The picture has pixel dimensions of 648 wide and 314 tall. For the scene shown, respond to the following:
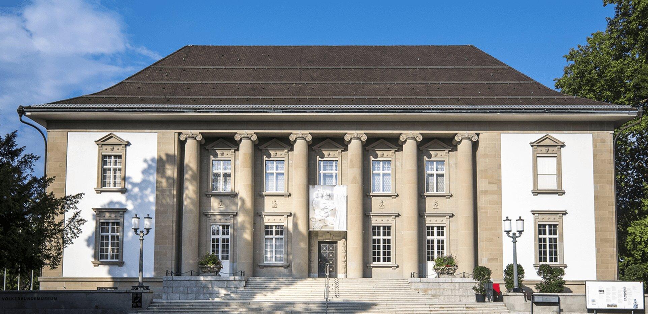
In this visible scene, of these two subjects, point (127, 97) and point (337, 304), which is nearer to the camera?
point (337, 304)

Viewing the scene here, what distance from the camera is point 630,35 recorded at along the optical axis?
42.3 m

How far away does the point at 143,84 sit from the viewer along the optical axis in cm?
3956

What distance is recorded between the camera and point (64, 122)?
37.2 metres

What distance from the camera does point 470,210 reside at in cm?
3641

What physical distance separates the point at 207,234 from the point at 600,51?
24894 mm

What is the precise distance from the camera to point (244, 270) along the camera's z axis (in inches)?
1419

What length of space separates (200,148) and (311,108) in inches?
248

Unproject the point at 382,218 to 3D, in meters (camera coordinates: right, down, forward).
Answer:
(2.95, 3.09, 37.59)

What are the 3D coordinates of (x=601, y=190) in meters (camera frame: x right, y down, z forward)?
(13.50, 1.62, 36.35)

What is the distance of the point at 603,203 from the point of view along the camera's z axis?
36.2 meters

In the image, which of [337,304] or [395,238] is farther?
[395,238]

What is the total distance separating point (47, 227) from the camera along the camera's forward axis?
92.0 feet

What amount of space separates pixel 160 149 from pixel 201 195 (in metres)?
3.11

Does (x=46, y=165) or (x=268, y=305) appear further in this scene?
(x=46, y=165)

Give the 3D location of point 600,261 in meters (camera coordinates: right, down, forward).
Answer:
(13.19, 4.99, 35.60)

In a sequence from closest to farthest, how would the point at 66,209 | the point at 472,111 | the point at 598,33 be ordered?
1. the point at 66,209
2. the point at 472,111
3. the point at 598,33

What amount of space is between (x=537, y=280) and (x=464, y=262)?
349cm

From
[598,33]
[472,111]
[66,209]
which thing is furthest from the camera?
[598,33]

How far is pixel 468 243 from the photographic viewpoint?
36.1 meters

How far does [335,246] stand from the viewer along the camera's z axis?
1495 inches

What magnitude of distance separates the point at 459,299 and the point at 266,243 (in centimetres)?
1025

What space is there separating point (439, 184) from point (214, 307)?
44.3 ft
